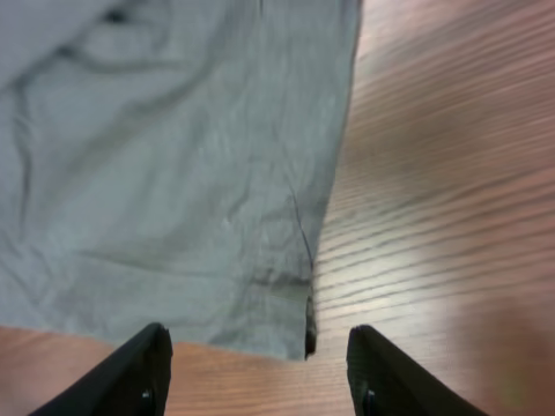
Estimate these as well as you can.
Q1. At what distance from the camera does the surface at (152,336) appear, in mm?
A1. 81 millimetres

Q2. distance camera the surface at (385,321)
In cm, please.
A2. 27.4 centimetres

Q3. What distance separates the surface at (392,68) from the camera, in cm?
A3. 21.4 centimetres

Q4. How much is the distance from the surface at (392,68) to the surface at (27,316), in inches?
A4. 15.8 inches

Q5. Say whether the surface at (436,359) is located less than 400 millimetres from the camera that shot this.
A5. Yes

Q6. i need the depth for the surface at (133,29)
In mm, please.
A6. 239 millimetres

